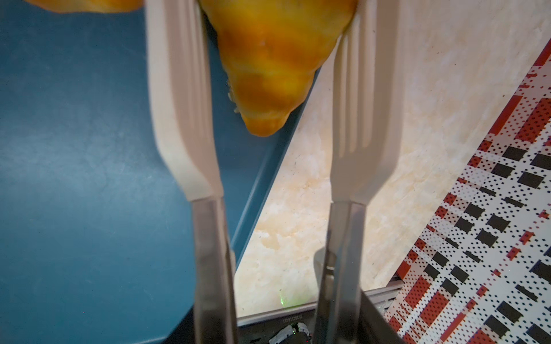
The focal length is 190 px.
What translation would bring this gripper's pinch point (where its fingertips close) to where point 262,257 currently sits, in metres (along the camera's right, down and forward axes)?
(-0.016, 0.039, 0.110)

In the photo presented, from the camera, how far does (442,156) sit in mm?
279

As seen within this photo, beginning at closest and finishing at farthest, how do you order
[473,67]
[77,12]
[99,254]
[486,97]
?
[77,12] < [99,254] < [473,67] < [486,97]

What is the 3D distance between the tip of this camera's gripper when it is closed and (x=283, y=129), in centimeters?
9.3

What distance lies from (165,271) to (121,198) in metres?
0.071

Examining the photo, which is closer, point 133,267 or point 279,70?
point 279,70

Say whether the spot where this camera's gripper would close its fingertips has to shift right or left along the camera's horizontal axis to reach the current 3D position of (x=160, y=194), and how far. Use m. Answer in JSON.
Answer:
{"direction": "left", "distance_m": 0.079}

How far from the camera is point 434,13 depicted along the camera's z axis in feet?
0.561

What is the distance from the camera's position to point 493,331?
0.316 meters

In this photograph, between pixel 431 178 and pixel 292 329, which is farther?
pixel 431 178

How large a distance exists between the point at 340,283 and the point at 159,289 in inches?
6.59

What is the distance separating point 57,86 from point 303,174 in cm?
16.1

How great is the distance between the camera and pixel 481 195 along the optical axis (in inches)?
13.90

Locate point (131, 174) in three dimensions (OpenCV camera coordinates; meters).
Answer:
(-0.090, 0.004, 0.117)

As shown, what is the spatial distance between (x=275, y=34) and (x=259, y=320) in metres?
0.292

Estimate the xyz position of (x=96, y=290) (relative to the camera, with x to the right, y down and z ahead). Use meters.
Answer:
(-0.131, 0.082, 0.138)

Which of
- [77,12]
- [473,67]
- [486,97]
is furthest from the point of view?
[486,97]

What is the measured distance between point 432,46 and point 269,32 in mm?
197

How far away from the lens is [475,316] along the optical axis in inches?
13.19

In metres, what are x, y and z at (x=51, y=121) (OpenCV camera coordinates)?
(-0.111, -0.021, 0.093)

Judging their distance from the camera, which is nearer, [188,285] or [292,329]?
[188,285]

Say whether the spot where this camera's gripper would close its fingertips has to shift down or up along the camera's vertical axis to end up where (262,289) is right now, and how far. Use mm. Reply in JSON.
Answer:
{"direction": "down", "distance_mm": 84}

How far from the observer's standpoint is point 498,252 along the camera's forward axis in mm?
325

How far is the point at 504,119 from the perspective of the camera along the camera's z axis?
1.128ft

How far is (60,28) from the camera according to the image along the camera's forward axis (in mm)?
83

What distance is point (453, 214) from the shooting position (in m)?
0.382

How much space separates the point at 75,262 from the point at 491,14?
0.420m
